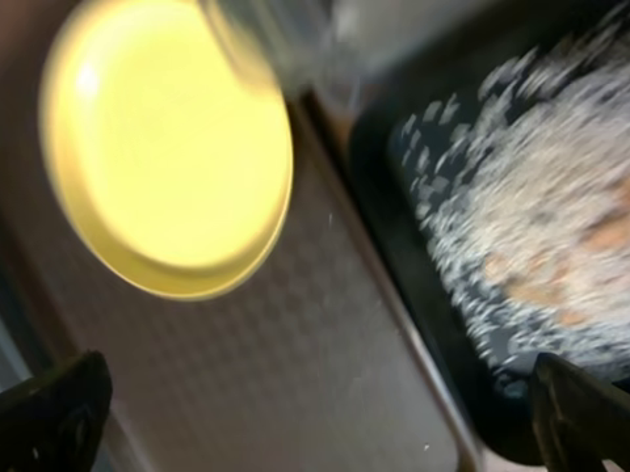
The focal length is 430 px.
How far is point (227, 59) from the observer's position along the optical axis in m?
0.24

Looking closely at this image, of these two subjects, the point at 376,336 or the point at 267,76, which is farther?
the point at 376,336

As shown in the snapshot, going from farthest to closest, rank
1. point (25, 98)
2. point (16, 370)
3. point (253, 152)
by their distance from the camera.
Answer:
point (16, 370), point (25, 98), point (253, 152)

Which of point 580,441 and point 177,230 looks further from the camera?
point 177,230

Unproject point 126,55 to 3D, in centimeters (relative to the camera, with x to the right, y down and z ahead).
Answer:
(-11.9, -11.4, 26.7)

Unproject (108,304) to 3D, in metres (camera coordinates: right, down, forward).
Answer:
(-0.162, 0.054, 0.333)

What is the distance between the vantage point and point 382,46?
0.21 meters

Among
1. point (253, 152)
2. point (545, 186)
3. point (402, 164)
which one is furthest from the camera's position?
point (253, 152)

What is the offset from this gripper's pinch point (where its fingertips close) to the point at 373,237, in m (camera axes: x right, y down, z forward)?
(0.033, -0.033, 0.144)

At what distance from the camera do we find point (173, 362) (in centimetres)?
32.3

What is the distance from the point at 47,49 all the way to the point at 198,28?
13.0 centimetres

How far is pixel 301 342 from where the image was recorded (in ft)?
0.90

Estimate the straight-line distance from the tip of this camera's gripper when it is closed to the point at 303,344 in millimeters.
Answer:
183

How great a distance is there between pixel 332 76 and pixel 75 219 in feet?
0.68

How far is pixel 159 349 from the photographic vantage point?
0.32 metres

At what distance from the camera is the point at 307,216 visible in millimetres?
251

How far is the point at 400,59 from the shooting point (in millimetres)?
207

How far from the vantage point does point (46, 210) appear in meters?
0.33

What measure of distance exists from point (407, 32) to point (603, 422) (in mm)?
185

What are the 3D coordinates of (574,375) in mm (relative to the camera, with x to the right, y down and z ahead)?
(49, 27, 81)

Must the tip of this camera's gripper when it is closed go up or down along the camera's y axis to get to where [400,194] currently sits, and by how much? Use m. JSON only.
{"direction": "up", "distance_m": 0.057}

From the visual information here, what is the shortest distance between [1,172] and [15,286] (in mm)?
98

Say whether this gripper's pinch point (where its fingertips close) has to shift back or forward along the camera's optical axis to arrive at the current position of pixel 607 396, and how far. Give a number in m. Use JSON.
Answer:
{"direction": "back", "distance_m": 0.022}

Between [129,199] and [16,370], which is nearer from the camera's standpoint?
[129,199]

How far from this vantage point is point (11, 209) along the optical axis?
34.9 centimetres

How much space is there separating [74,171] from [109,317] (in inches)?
4.63

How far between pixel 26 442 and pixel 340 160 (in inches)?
7.57
